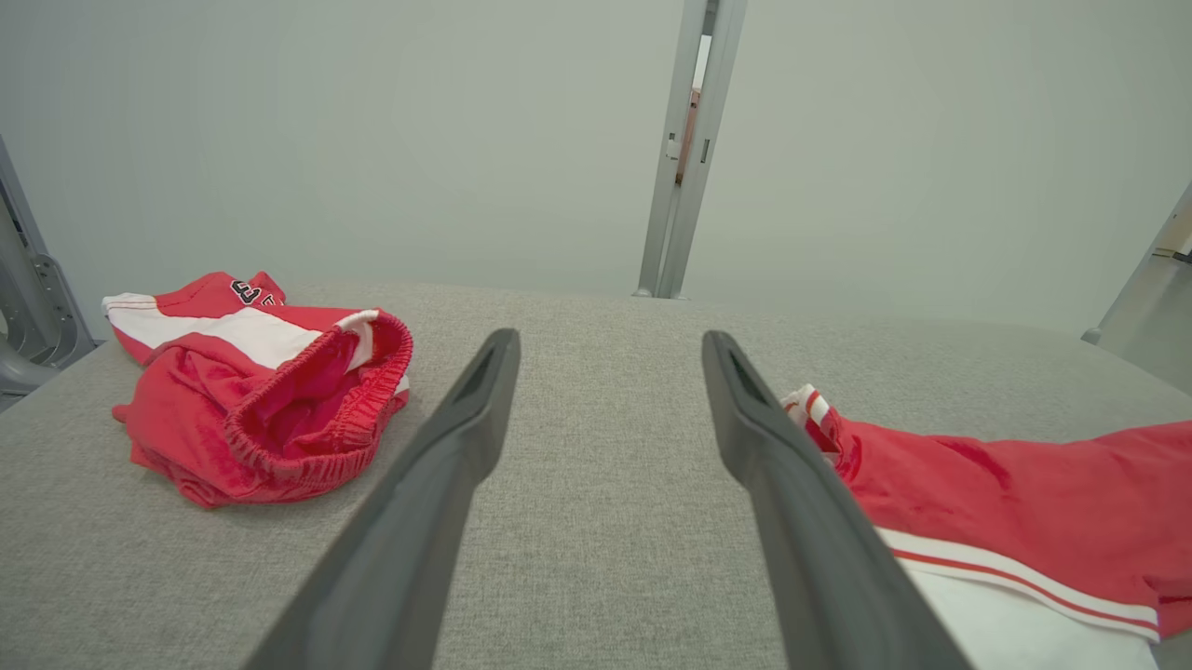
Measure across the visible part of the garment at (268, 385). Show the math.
Physical span ~ 14.4 cm
Edges: (134, 396), (404, 374)
Span in pixels = sqrt((404 - 134)**2 + (396 - 374)**2) = 271 px
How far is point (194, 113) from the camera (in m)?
0.631
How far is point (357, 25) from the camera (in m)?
0.598
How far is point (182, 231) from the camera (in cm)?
71.0
